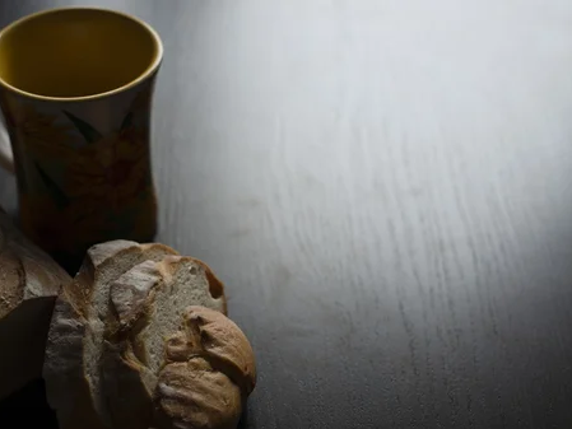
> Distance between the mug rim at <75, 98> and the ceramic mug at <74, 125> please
1.5 centimeters
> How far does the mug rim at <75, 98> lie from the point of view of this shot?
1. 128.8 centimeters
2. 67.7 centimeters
2.
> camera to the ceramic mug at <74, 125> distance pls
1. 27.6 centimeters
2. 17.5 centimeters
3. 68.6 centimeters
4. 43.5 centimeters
3.
